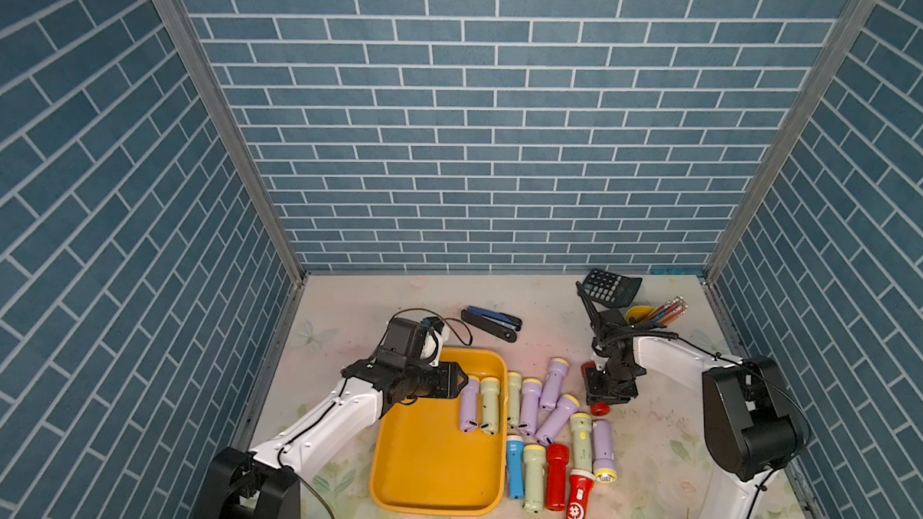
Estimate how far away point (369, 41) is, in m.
0.821
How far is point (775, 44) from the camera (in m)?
0.833
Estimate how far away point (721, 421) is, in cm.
52.6
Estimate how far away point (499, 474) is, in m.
0.814
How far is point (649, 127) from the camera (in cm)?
95.6
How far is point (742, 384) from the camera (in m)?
0.567
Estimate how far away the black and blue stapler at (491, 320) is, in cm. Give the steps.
Opposite edges: (464, 307), (518, 332)
Physical size ~ 15.4 cm
Size in pixels = sqrt((518 - 464)**2 + (332 - 307)**2) = 60 px
Focal length ~ 430 px
Distance from the camera = focal length * physical size / size in pixels = 430 * 15.4 / 60 = 110.4 cm
